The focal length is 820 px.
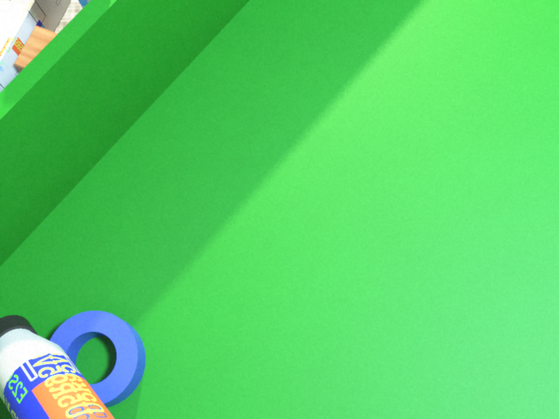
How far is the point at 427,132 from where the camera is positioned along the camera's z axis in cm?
54.2

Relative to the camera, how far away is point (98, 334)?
1.695 ft

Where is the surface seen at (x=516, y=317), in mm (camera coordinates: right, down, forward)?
(145, 66, 501)

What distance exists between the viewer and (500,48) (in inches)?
21.83

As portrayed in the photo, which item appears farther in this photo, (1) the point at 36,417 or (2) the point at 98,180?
(2) the point at 98,180

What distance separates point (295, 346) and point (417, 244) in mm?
100

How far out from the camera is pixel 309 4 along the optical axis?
1.898ft

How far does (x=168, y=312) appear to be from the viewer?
1.716 feet

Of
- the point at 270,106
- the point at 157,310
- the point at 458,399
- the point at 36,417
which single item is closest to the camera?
the point at 36,417

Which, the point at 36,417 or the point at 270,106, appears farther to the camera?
the point at 270,106

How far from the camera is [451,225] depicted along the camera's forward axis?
52.2 cm

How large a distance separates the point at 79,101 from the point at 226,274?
141 mm

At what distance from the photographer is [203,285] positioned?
526 millimetres

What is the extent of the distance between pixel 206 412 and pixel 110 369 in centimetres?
6.7

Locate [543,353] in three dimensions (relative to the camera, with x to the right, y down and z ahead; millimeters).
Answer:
(158, 86, 493)

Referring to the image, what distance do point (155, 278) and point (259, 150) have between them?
0.109m

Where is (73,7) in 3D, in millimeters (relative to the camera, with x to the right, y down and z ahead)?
(-150, -148, 600)

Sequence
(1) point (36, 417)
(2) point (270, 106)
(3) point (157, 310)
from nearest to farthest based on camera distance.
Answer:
(1) point (36, 417), (3) point (157, 310), (2) point (270, 106)

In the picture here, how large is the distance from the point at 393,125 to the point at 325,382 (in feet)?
0.570

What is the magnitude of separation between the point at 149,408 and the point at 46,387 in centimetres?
8.6

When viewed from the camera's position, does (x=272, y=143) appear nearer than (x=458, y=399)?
No

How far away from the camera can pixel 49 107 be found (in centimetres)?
47.2

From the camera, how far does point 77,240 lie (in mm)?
543
